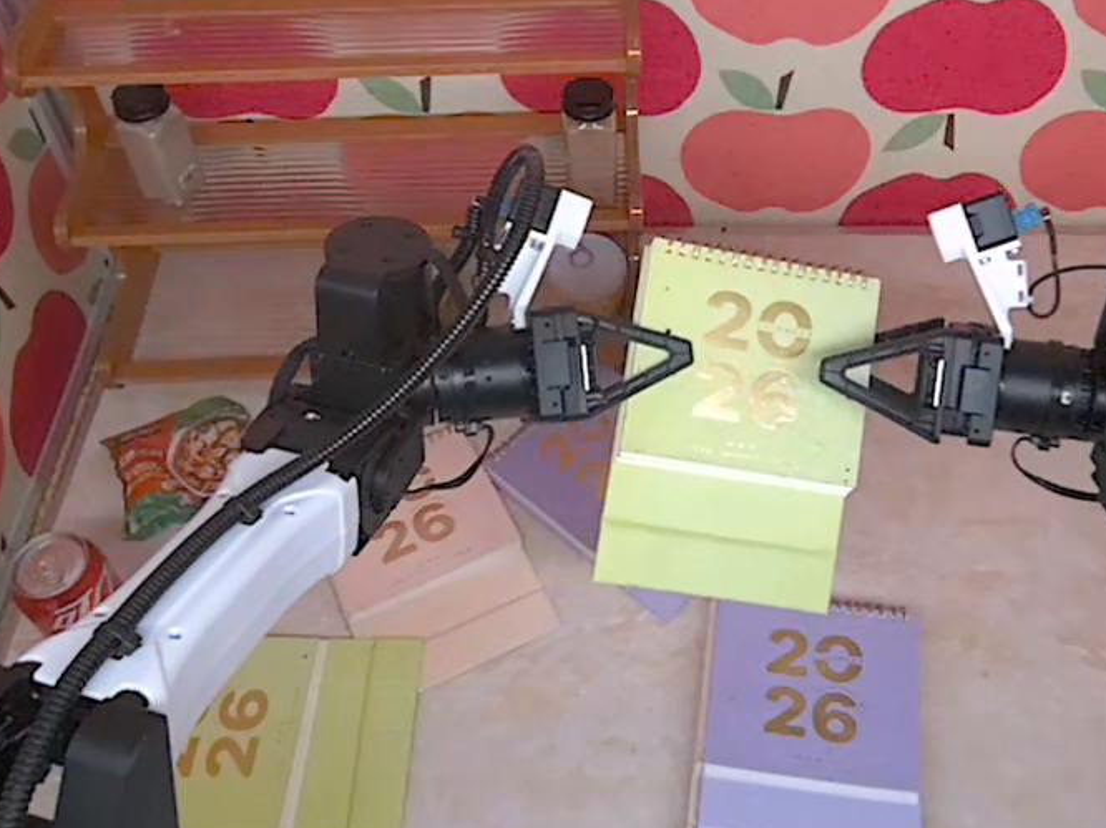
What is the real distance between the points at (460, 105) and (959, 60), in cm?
46.6
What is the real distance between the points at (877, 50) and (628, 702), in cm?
62.1
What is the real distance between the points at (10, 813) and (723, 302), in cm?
46.6
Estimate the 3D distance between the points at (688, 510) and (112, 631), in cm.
35.6
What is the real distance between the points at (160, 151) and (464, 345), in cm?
52.1
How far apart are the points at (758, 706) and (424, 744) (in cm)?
25.0
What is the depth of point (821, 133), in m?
1.179
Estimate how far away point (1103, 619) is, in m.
0.968
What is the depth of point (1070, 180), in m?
1.226
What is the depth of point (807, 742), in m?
0.855
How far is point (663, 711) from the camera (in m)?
0.917
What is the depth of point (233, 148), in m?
1.182
